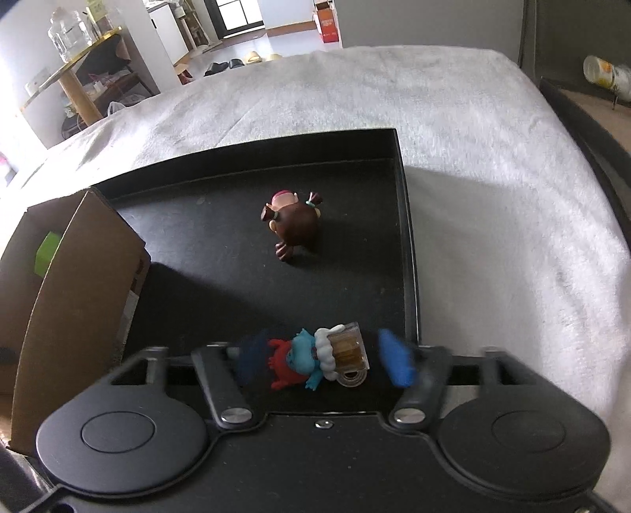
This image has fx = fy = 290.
Question: What's the camera depth reading for point column 445, row 289?
A) 26.5cm
B) 54.7cm
C) 18.5cm
D) 38.1cm
Answer: C

Question: farther from camera: point column 275, row 58 or point column 351, row 234?
A) point column 351, row 234
B) point column 275, row 58
Answer: B

Question: Tell me: point column 297, row 31 or point column 134, row 349, which is nearer the camera?
A) point column 297, row 31
B) point column 134, row 349
Answer: B

Question: Could you estimate how far point column 264, row 108 is from the camera?
A) 73.6cm
B) 38.2cm
C) 19.8cm
D) 10.3cm
Answer: B

Question: Does the gap between the lens and point column 434, row 279 exceed 13cm?
A) Yes
B) No
Answer: A

Question: Work out how far point column 297, row 31 is from point column 134, row 349.
A) 186.3cm
B) 289.5cm
C) 449.9cm
D) 699.3cm
Answer: B

